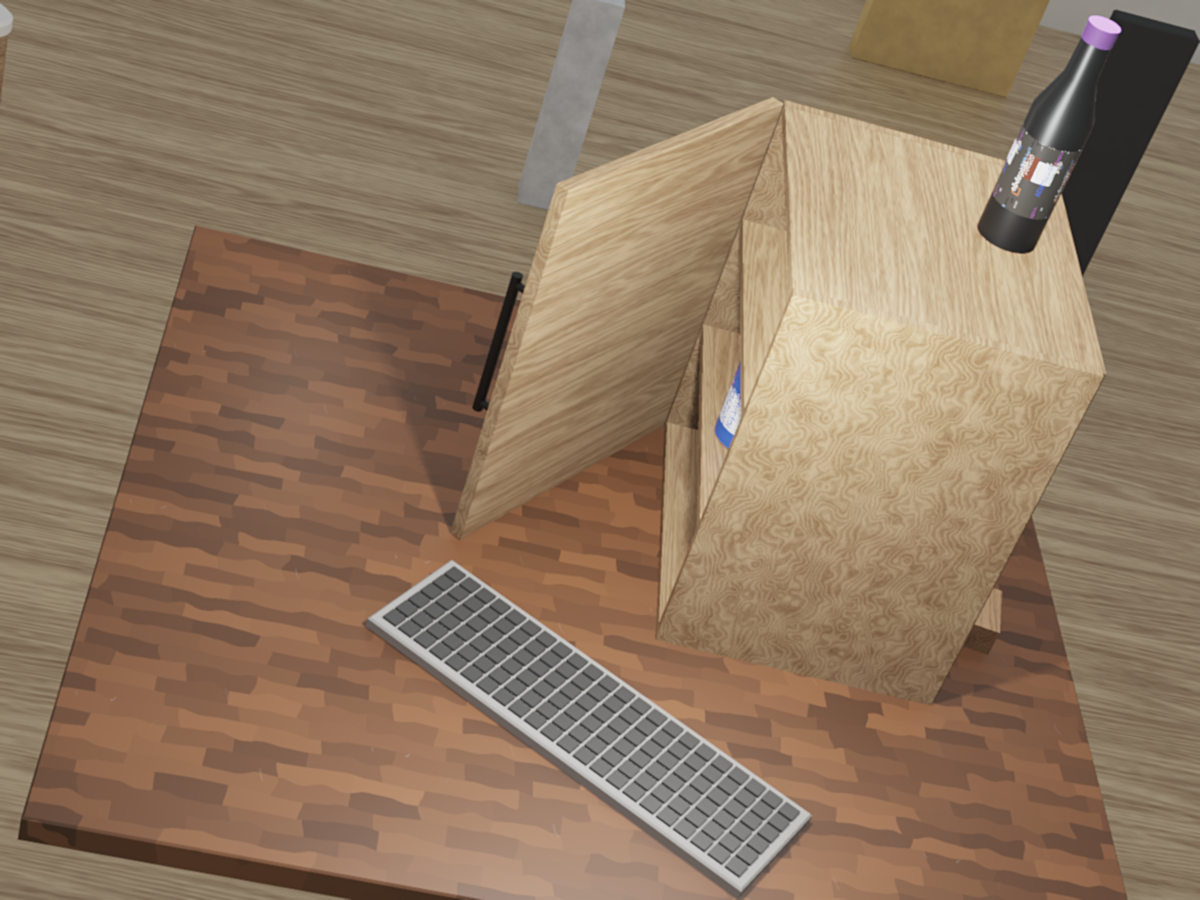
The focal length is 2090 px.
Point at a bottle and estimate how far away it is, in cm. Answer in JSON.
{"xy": [1048, 146], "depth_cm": 191.7}
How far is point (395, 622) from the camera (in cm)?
196.4
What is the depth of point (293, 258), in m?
2.410
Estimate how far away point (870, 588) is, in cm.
201.7
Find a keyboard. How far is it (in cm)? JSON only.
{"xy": [593, 726], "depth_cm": 192.9}
